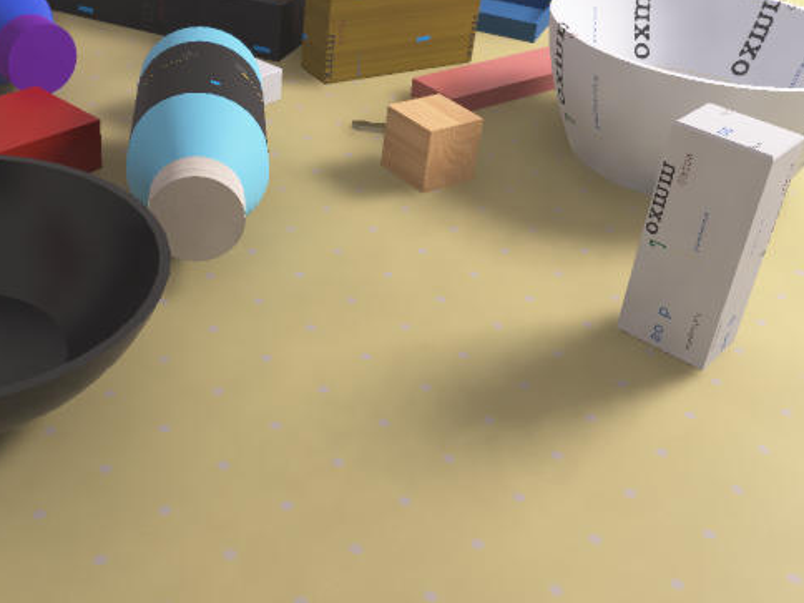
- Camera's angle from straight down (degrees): 56°
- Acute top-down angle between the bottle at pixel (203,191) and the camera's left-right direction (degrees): 82°
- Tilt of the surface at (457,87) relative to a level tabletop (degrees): 1°
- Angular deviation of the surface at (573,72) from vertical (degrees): 14°
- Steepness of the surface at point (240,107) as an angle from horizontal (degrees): 35°
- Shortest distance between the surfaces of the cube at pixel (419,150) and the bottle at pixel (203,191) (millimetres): 47 mm
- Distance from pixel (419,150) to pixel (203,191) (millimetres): 106 mm
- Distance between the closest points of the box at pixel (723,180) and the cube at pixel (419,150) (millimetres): 93 mm
